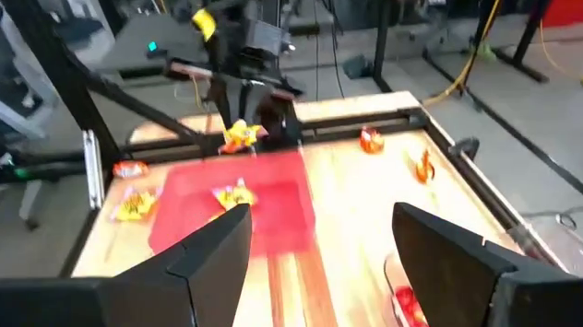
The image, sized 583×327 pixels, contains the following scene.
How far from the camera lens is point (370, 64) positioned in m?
2.77

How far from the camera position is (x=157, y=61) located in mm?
974

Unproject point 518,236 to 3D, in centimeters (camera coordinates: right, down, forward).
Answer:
(37.4, 12.0, 47.9)

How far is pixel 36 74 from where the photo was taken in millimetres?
1516

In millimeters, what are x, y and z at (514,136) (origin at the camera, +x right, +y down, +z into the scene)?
(1521, -183, 1993)

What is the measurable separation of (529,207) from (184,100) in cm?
250.3

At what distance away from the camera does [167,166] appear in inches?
26.36

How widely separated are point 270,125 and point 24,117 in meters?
1.44

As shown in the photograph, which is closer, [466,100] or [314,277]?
[314,277]

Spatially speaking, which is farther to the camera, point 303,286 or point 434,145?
point 434,145

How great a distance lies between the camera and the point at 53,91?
5.224ft

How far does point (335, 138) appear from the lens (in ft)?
2.33

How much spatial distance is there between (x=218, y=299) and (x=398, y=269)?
1.466 ft

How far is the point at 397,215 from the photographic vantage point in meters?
0.10

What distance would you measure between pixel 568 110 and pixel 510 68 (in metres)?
0.74

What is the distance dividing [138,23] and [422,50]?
280.4 cm

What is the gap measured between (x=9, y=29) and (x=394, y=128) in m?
1.81

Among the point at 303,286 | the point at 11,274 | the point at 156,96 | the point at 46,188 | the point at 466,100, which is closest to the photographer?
the point at 303,286

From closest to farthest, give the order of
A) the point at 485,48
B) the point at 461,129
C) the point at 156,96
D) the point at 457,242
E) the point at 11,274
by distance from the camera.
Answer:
the point at 457,242, the point at 11,274, the point at 461,129, the point at 156,96, the point at 485,48

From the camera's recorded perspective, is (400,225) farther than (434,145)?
No

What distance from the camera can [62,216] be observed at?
1673 mm

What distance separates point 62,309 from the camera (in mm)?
36

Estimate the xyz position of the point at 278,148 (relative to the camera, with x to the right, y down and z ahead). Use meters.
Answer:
(-0.029, -0.033, 0.670)
